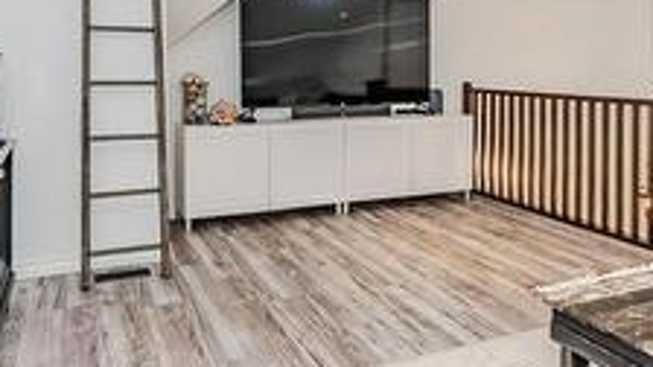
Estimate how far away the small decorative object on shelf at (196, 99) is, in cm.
473.4
